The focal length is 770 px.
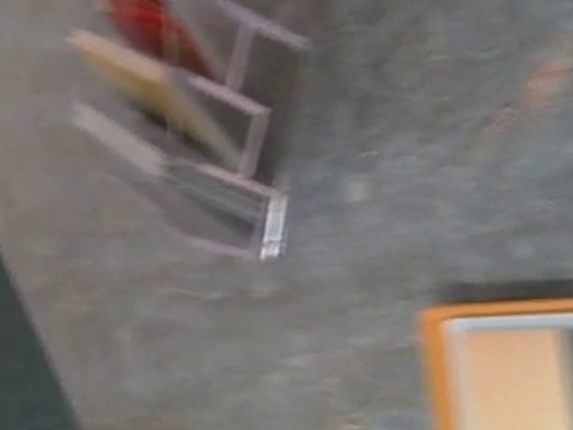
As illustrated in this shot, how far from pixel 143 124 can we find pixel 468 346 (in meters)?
0.198

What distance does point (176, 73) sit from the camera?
0.270 m

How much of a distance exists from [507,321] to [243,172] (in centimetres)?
12.4

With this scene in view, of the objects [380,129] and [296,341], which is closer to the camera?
[380,129]

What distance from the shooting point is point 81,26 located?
469 millimetres

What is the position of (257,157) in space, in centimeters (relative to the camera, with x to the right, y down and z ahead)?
(-1.2, -2.3, 31.2)

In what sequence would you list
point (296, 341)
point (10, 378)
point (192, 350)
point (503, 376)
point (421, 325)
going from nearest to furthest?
point (10, 378) < point (503, 376) < point (421, 325) < point (296, 341) < point (192, 350)

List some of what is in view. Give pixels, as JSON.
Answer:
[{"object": "clear rack", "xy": [175, 137]}]

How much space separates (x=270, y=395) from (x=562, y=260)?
0.157 metres

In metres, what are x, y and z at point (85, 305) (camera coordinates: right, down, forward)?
(-0.135, 0.061, 0.500)

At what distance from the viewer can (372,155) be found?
0.274 meters

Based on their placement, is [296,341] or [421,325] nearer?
[421,325]

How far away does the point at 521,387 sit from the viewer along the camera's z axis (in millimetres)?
220

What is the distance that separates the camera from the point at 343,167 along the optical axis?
287mm

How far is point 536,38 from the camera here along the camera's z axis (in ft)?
0.719

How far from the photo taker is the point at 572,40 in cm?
21.1

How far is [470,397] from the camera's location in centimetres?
23.5

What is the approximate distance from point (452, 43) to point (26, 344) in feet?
0.542
